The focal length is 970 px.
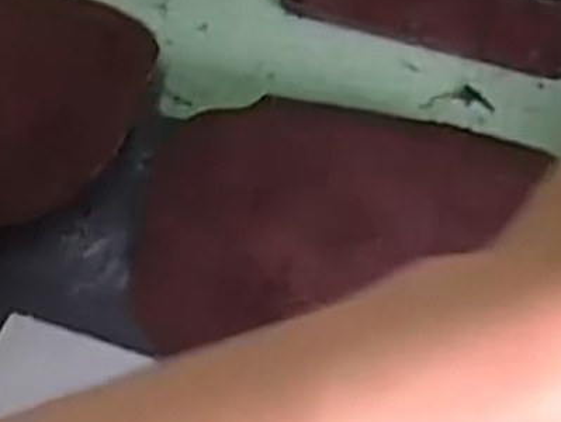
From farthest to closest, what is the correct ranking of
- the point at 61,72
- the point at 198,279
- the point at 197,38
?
the point at 197,38
the point at 61,72
the point at 198,279

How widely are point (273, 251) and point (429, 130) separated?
0.230ft

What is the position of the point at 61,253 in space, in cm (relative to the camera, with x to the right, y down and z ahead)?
(-6.9, 1.3, 31.5)

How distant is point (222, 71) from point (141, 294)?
0.105 m

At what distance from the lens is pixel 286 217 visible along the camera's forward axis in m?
0.319

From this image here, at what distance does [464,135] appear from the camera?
1.086 feet

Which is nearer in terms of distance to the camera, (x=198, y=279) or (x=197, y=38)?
(x=198, y=279)

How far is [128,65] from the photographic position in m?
0.351

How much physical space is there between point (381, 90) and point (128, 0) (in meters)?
0.107

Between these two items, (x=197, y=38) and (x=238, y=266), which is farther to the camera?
(x=197, y=38)

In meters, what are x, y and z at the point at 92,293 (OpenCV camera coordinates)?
(-0.058, 0.025, 0.310)

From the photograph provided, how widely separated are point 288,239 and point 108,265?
0.057 metres

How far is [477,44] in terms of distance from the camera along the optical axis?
0.362m

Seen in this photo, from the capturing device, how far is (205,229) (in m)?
0.318

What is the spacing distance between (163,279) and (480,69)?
0.151 meters

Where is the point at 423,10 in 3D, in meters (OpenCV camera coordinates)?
(0.054, -0.076, 0.360)

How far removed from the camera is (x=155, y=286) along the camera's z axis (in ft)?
1.019

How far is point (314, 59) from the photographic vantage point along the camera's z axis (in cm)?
37.7

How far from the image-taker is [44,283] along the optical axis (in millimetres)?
311

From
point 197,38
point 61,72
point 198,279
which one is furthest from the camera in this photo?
point 197,38

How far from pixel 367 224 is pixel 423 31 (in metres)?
0.093

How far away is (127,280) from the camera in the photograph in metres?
0.312
